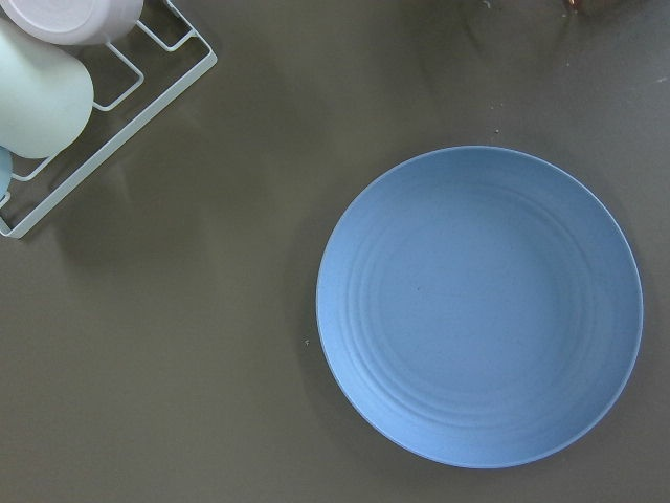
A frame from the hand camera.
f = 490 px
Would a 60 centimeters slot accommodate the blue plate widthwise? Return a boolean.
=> true
